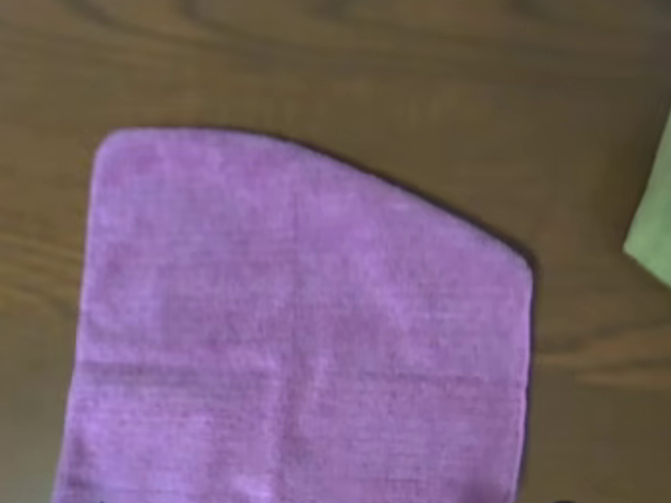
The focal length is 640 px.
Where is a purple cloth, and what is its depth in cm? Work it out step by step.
Position in the image: (297, 410)
Endpoints: (78, 342), (525, 398)
Apparent span = √((525 − 78)² + (398 − 342)²) = 450 px
Physical span ≈ 29.1 cm
Depth = focal length × physical span / apparent span = 640 × 29.1 / 450 = 41.4 cm
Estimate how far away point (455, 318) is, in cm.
39.6
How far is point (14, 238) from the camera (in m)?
0.448
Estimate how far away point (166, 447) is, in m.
0.404
